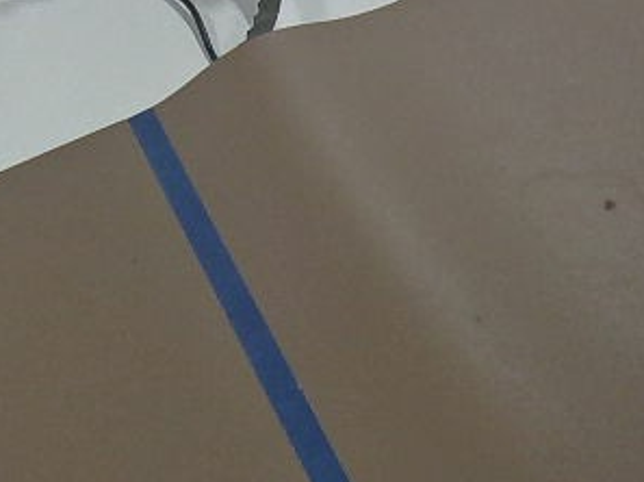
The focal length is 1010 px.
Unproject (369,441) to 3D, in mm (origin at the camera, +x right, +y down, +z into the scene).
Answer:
(14, 58, 291)

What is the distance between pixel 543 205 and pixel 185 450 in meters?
0.138

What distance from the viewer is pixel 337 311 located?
1.036ft

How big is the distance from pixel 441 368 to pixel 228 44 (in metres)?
0.278

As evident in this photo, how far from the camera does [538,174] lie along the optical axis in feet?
1.109

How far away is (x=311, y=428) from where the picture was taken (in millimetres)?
295

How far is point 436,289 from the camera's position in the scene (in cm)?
31.7

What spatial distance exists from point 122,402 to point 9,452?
1.45 inches

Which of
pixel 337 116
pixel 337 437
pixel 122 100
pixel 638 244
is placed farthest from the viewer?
pixel 122 100

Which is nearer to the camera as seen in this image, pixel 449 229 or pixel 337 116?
pixel 449 229

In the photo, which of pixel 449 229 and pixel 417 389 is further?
pixel 449 229

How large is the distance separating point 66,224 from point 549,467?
0.581ft

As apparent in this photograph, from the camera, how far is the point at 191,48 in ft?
1.731

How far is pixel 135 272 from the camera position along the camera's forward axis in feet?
1.084

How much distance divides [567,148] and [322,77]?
9.0 centimetres

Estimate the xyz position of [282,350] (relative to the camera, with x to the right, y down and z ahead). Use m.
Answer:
(-0.012, 0.034, 0.310)

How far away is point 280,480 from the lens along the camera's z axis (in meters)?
0.288

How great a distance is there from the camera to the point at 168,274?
329 millimetres

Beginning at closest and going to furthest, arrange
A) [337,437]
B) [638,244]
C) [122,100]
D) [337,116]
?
[337,437] < [638,244] < [337,116] < [122,100]

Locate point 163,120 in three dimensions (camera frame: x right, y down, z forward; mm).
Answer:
(-57, -43, 362)

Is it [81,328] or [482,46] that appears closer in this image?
[81,328]

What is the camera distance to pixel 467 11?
381 mm

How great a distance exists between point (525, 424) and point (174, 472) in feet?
0.336
